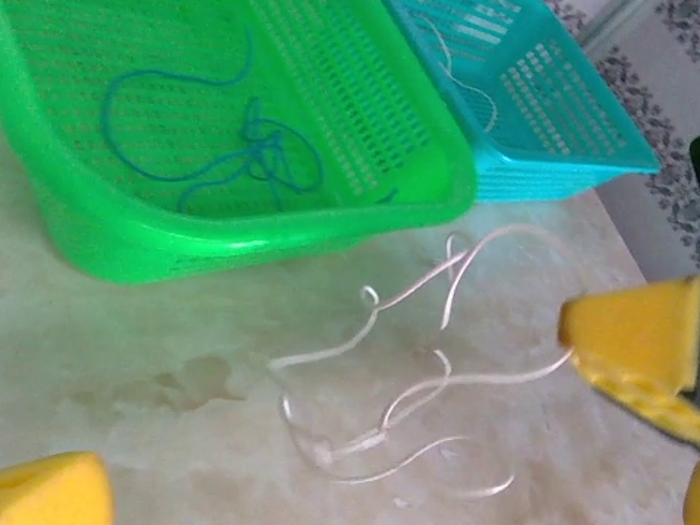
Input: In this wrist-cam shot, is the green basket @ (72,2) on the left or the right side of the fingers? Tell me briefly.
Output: Left, no doubt.
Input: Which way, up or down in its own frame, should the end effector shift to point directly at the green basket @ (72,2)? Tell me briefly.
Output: It's up.
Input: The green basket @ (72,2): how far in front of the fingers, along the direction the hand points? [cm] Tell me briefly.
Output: 32.9 centimeters more.
